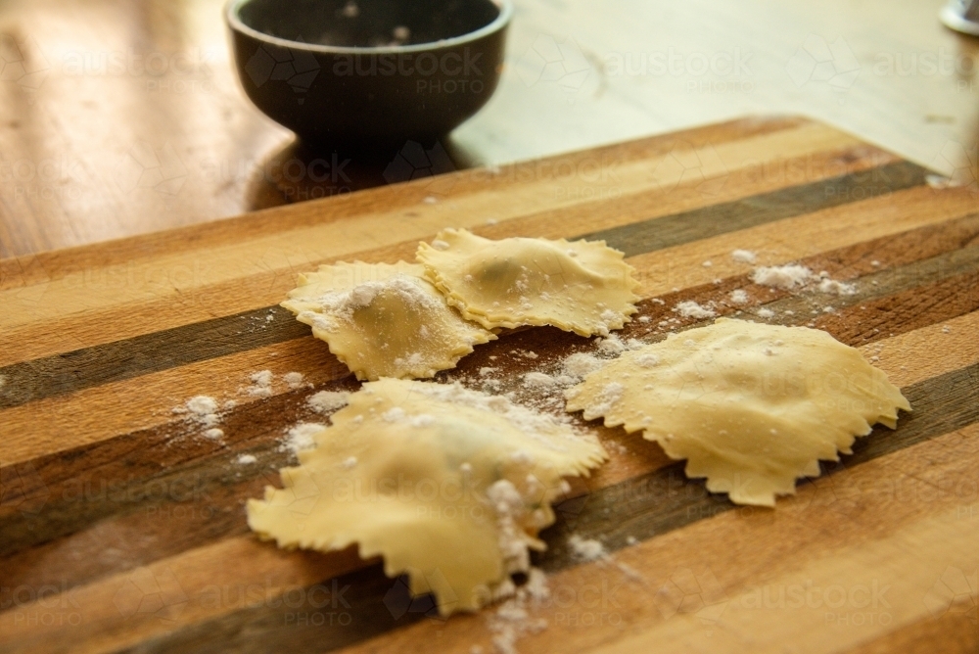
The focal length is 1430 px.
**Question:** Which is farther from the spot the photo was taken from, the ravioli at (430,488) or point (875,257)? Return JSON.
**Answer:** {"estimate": "point (875,257)"}

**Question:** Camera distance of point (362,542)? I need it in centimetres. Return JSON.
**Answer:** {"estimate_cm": 27.9}

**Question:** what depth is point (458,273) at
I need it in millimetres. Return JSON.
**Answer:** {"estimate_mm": 346}

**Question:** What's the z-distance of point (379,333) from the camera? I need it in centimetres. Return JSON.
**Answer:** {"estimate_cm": 32.7}

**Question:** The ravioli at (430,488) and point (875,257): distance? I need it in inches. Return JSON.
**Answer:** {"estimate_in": 5.7}

